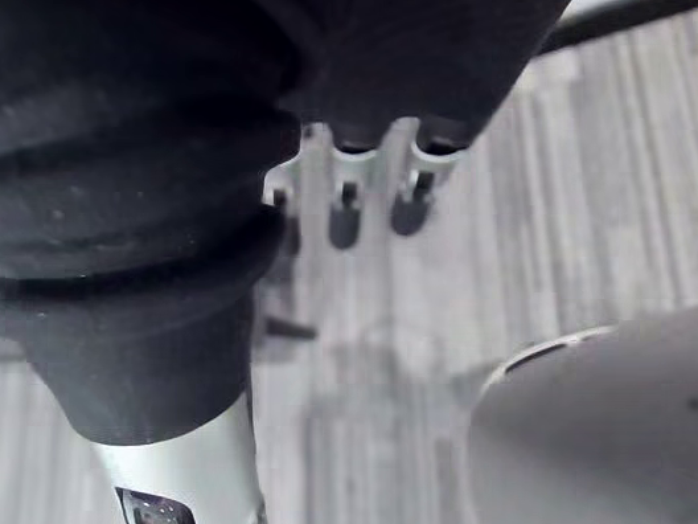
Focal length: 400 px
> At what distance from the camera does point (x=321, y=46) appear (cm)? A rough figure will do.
About 7 centimeters from the camera.
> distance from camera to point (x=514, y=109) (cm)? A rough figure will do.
Looks like 73 centimeters.
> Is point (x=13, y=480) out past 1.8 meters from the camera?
no
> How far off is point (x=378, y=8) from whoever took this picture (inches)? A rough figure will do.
Somewhere near 3 inches.
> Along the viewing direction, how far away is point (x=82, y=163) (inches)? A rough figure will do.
Somewhere near 2 inches.
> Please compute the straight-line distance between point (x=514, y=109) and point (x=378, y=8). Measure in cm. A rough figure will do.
About 74 centimeters apart.
